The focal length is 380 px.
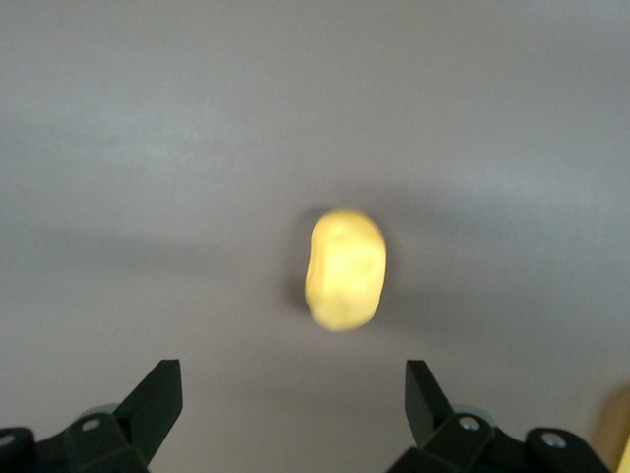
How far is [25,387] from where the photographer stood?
0.326m

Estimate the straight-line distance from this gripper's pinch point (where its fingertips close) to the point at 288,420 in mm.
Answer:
201

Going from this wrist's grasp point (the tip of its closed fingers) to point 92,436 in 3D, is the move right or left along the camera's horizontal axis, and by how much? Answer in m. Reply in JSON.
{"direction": "left", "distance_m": 0.050}

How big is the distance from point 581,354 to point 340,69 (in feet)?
1.062

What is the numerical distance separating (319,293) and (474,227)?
0.488ft

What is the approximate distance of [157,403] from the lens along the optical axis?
0.430 feet

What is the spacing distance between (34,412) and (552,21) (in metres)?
0.538

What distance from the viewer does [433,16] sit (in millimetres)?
294

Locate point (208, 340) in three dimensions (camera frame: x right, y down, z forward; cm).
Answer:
(-9.4, 8.5, 32.5)

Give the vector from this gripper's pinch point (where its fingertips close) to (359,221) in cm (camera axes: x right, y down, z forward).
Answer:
(3.9, -7.5, 9.6)

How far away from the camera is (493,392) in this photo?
341mm

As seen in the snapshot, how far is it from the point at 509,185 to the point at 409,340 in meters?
0.154

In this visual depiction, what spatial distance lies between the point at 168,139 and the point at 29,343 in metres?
0.211

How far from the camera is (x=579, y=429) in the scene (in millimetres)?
351

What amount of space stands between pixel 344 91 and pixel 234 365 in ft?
0.805

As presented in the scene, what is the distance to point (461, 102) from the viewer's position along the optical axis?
30.3cm

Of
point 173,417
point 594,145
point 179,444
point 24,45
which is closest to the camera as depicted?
point 173,417

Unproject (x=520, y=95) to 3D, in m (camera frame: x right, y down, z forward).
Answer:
(0.162, -0.117, 0.303)

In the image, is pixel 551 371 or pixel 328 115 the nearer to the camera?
pixel 328 115

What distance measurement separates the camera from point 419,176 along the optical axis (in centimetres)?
31.0

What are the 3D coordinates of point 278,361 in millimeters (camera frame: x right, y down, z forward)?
(-35, 104, 330)

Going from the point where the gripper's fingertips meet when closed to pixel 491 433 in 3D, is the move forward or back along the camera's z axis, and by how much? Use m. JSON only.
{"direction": "back", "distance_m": 0.063}

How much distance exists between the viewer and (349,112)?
30.1 centimetres

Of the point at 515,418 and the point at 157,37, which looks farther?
the point at 515,418

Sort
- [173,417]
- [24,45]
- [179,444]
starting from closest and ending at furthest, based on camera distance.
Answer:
1. [173,417]
2. [24,45]
3. [179,444]

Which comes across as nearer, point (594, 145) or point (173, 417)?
point (173, 417)

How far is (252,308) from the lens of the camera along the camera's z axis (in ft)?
1.057
